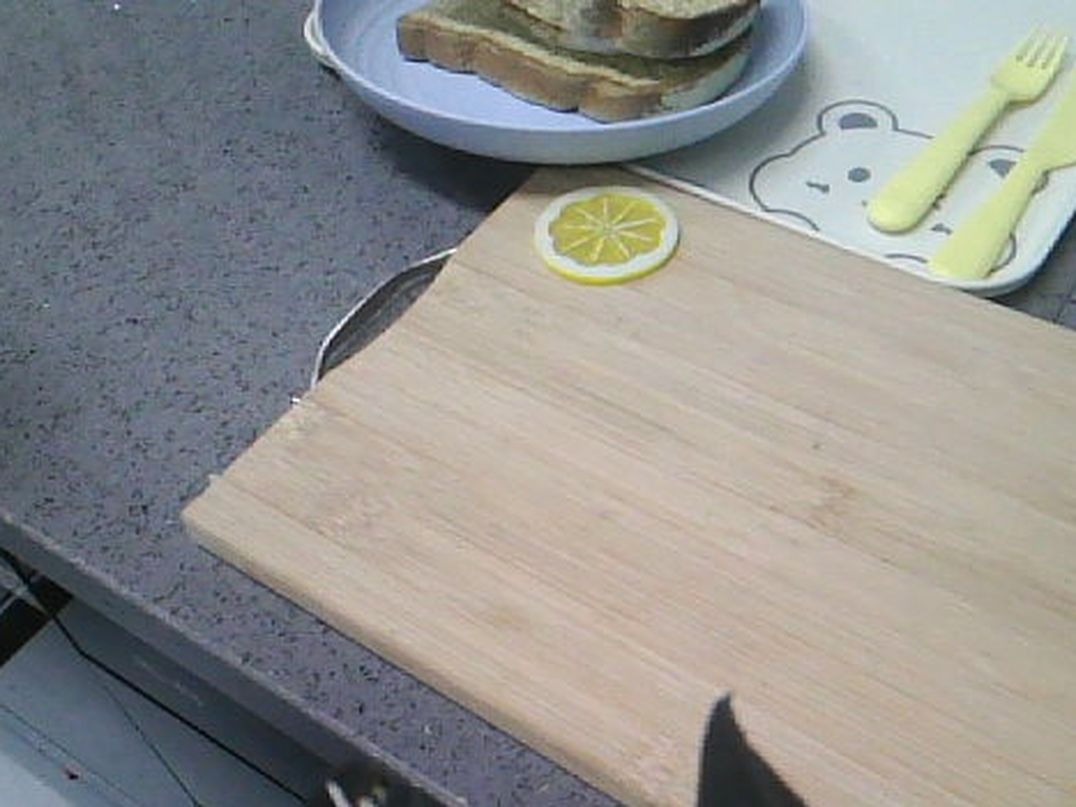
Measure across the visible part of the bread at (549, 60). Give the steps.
True size ≈ 15.7 cm
Edge pixels: (397, 41), (731, 84)
Size in pixels = √((731 - 397)² + (84 - 41)²) = 337 px
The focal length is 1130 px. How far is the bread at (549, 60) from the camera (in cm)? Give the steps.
Depth = focal length · true size / size in pixels = 1130 · 15.7 / 337 = 52.6 cm
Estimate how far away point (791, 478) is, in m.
0.385
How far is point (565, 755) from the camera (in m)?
0.337
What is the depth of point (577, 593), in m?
0.364
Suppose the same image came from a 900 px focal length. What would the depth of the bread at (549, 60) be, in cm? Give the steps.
Depth = focal length · true size / size in pixels = 900 · 15.7 / 337 = 41.9 cm
